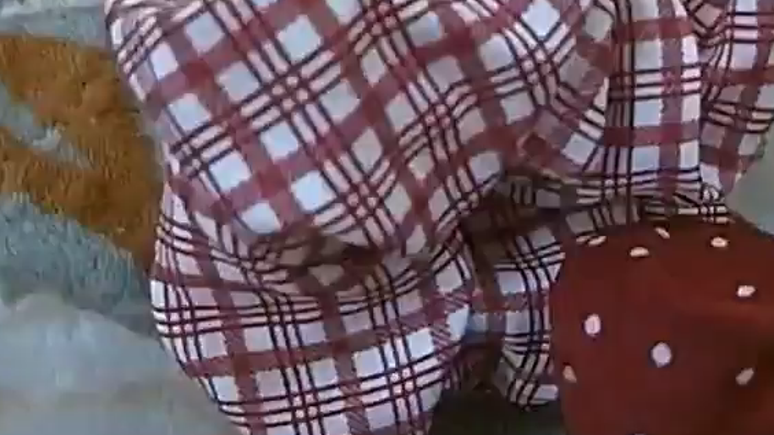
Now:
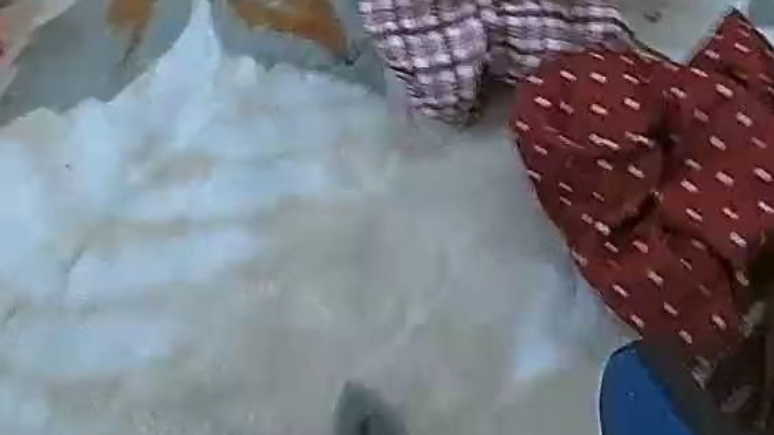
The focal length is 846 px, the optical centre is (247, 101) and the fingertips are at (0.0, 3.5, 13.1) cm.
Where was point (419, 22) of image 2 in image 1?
[287, 339]
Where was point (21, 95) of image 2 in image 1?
out of view
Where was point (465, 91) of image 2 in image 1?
out of view
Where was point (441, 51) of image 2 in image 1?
[334, 412]
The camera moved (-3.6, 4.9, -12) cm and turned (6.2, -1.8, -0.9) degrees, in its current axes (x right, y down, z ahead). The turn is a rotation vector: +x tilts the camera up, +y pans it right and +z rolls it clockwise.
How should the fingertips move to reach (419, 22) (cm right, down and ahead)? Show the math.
Match in image 1: (287, 339)
Lens distortion: small
With the camera's turn undone = (287, 339) rotated by (-6.2, 1.8, 0.9) degrees = (311, 443)
Disparity in y = 443 - 22 = 421 px
Pixels from centre = 443 - 101 = 342 px
Depth = (focal length * move down - pixels from centre * move ahead) / disparity = (846 * 4.9 - 342 * (-12)) / 421 = (4145.4 - (-4104)) / 421 = 8249.4 / 421 = 19.6 cm
Right of the camera = (x - centre x) * depth / focal length = (419 - 247) * 19.6 / 846 = 4.0 cm
Down from the camera = (y - centre y) * depth / focal length = (22 - 101) * 19.6 / 846 = -1.8 cm
From the fingertips = (right, down, depth) - fingertips = (4.0, -1.8, 19.6) - (0.0, 3.5, 13.1) = (4.0, -5.3, 6.5) cm
Is that point where the fingertips would close? no
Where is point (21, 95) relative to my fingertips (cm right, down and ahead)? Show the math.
Match in image 1: out of view, so can't triangulate
Depth by eye: about 22.6 cm
Right of the camera: about -6.2 cm
Down from the camera: about -0.2 cm
From the fingertips = (right, down, depth) - fingertips = (-6.2, -0.2, 22.6) - (0.0, 3.5, 13.1) = (-6.2, -3.7, 9.5) cm
Is that point where the fingertips would close? no
